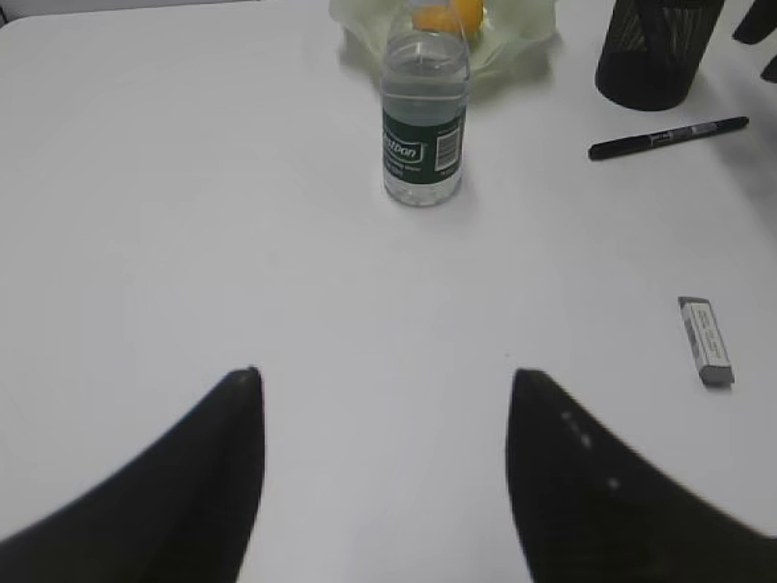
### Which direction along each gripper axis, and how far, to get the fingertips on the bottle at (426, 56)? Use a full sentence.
The fingertips will meet the bottle at (426, 56) after a gripper-frame move of 3.0 cm right, 3.9 cm up and 31.3 cm forward.

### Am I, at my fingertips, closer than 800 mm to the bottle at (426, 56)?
Yes.

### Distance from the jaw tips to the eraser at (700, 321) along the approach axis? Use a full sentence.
Along the gripper's pointing direction, the eraser at (700, 321) lies ahead of the fingertips by 25.7 cm.

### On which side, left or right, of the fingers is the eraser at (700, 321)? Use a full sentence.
Relative to the gripper, the eraser at (700, 321) is on the right.

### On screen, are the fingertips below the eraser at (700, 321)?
Yes.

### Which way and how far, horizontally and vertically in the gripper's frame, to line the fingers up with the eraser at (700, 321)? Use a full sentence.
The sideways and vertical offset from the gripper's axis to the eraser at (700, 321) is 19.7 cm right and 11.1 cm down.

